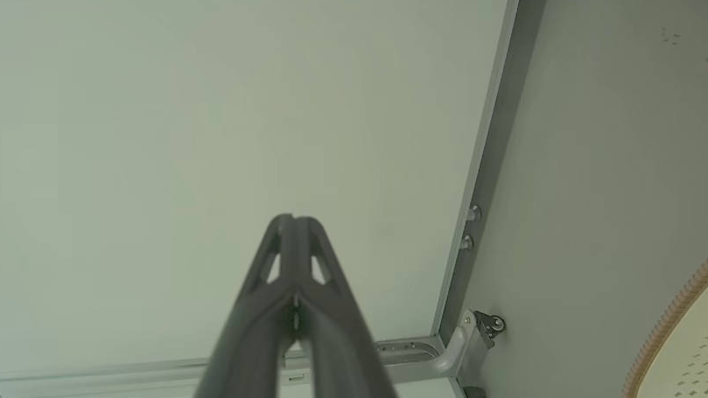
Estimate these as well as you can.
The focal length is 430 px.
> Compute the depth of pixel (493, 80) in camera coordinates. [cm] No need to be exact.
Pixel (493, 80) sits about 81 cm away.
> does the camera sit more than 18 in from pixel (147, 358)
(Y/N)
Y
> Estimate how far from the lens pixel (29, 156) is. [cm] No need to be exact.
Close to 69 cm.
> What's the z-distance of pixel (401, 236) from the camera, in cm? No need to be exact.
Close to 97 cm.
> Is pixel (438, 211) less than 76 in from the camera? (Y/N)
Y
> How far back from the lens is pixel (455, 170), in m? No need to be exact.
It's roughly 0.91 m from the lens.
